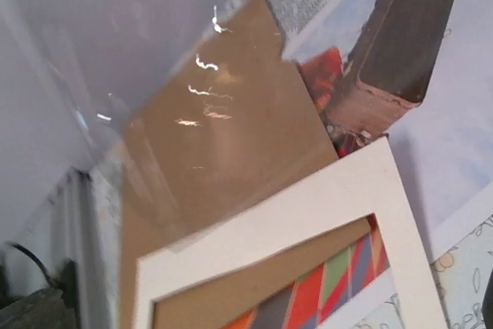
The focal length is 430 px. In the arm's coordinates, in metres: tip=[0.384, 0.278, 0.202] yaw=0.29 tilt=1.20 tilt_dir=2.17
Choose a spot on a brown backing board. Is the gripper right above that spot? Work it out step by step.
Brown backing board: pixel (224, 136)
Going straight down, the gripper lands: below the image
Error right in the image ≈ -0.220 m
Error up in the image ≈ 0.284 m
Image right, in the arm's axes = (cos(yaw), sin(yaw)) = (cos(0.29), sin(0.29)) = (0.958, 0.286)
Image up, in the arm's axes = (-sin(yaw), cos(yaw)) = (-0.286, 0.958)
Move = error right * image right + error up * image up = -0.220 * (0.958, 0.286) + 0.284 * (-0.286, 0.958) = (-0.292, 0.209) m
Target = tip + move = (0.384, 0.278) + (-0.292, 0.209) = (0.092, 0.487) m
Length of the move = sqrt((-0.292)^2 + 0.209^2) = 0.359 m
Lined up (within 0.02 m)? 0.359 >= 0.02, so no
